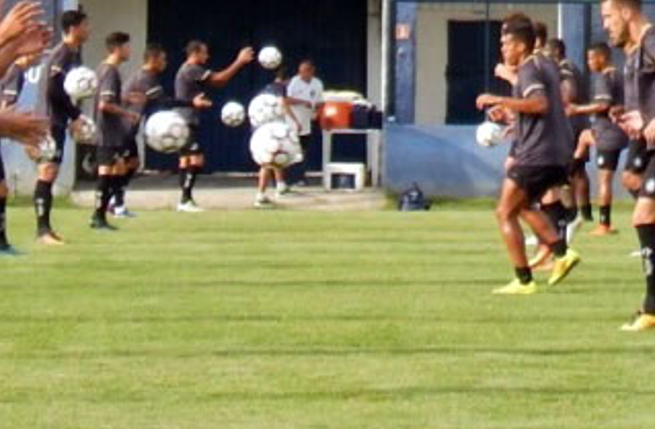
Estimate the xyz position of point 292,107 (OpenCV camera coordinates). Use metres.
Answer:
(-0.51, -1.56, 39.09)

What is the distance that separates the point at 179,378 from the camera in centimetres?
1405

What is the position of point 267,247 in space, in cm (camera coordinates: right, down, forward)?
(-58, 32, 2606)

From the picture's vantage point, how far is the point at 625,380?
13848 mm

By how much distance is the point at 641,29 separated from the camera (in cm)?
1674

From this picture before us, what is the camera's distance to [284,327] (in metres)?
17.1

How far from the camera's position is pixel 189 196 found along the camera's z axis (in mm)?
34559

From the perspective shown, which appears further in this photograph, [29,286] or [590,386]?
[29,286]

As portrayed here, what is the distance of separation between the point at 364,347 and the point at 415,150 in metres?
21.8

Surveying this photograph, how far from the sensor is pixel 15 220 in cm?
3039

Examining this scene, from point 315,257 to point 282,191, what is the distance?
41.3ft

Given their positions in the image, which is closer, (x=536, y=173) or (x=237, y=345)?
(x=237, y=345)

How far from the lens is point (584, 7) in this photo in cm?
3782

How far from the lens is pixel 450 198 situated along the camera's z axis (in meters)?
37.1

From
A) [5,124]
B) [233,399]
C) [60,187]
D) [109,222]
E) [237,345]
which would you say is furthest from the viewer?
[60,187]

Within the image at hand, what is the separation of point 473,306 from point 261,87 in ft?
83.8

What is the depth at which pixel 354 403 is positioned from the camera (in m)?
12.9

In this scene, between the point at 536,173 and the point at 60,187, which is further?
the point at 60,187

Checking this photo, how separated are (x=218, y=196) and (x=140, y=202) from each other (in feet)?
6.15

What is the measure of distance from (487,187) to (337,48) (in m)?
7.46

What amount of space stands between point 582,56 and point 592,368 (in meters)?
23.3

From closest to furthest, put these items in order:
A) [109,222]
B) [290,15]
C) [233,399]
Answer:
[233,399] → [109,222] → [290,15]

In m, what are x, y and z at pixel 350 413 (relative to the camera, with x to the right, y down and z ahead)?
(0.11, 0.93, 12.47)
